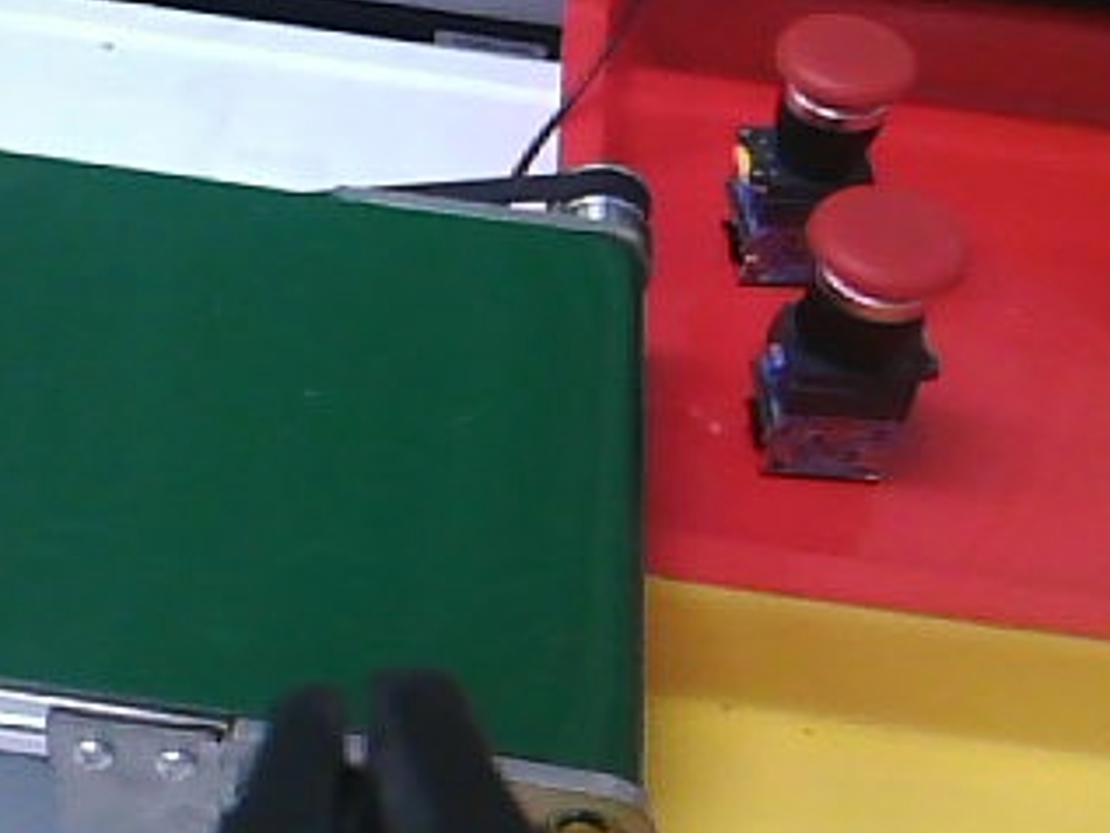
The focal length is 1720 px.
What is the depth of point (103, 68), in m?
0.564
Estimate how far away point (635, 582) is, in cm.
35.1
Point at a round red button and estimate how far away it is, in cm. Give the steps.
Position in the image: (838, 57)
Opposite edges: (775, 54), (914, 69)
Size in pixels = √((914 − 775)² + (69 − 54)²) = 140 px
Actual size ≈ 3.7 cm
Distance from the camera = focal length × actual size ÷ size in pixels = 1720 × 3.7 ÷ 140 = 45.5 cm
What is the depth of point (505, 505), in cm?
35.9
